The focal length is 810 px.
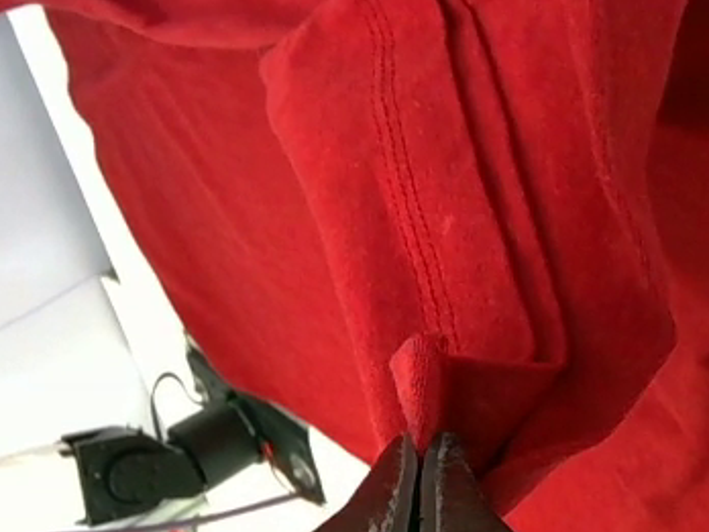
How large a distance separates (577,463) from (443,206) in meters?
0.184

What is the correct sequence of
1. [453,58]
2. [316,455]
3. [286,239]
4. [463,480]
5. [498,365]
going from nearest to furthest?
1. [463,480]
2. [498,365]
3. [453,58]
4. [286,239]
5. [316,455]

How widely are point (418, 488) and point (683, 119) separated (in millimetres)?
146

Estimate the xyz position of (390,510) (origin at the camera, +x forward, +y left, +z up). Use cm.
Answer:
(10.1, -0.5, -3.1)

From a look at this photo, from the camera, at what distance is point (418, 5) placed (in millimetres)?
215

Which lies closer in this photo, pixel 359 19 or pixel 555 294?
pixel 555 294

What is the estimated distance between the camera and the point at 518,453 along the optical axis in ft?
0.497

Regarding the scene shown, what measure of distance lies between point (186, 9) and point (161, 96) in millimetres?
108

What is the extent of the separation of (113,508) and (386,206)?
48.3 centimetres

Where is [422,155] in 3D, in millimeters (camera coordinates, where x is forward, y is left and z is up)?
(198, -17, 26)

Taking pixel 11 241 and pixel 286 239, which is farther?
pixel 11 241

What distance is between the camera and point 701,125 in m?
0.209

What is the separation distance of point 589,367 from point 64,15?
0.542m

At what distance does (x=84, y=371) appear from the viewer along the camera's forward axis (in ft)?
2.980

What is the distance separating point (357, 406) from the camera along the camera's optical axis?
1.607 ft

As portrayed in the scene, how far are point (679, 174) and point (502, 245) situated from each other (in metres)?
0.073

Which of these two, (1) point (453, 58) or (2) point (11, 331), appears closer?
(1) point (453, 58)

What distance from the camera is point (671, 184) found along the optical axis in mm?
223

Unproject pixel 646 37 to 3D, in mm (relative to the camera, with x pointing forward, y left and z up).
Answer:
(168, -61, 48)

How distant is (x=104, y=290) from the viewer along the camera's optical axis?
89.6 cm

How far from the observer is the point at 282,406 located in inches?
23.58

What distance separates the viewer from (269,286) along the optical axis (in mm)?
517

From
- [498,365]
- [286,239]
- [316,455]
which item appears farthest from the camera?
[316,455]
